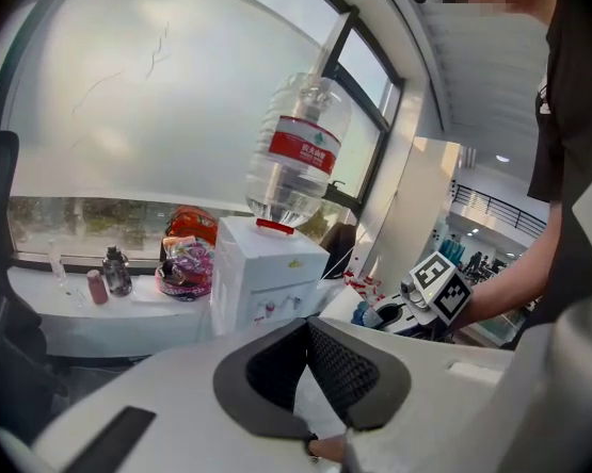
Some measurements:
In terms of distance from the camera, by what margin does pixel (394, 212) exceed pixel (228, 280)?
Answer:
853 mm.
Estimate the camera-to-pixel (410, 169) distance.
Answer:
1182 mm.
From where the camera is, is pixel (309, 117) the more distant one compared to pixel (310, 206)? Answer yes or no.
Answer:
No.
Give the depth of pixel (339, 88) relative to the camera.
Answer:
345 mm.
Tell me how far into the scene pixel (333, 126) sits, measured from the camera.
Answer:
373 mm.
